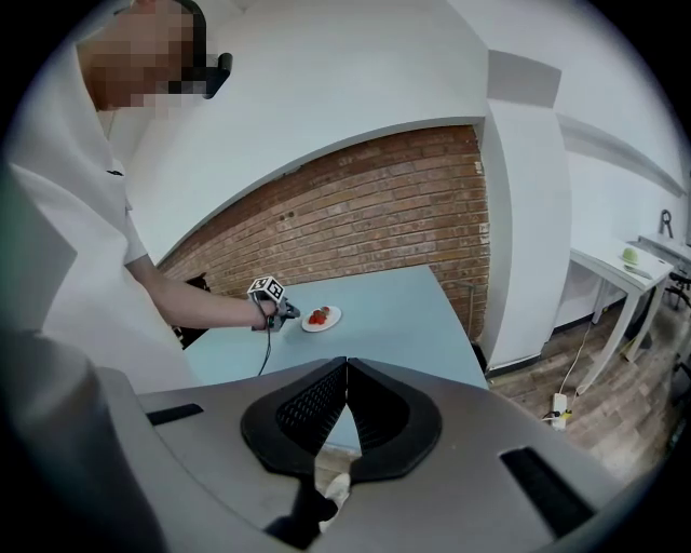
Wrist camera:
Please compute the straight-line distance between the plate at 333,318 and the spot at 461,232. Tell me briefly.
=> Just about 0.738 metres.
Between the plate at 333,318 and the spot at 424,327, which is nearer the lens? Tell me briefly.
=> Pretty sure it's the spot at 424,327.
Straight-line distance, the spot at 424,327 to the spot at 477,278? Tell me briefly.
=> They're about 0.626 metres apart.
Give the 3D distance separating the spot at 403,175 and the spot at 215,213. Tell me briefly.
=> Around 1.221 metres, point to point.
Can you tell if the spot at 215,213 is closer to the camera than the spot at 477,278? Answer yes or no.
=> no
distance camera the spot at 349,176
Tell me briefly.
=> 0.737 metres or so.
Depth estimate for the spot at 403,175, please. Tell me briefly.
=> 0.677 metres, roughly.
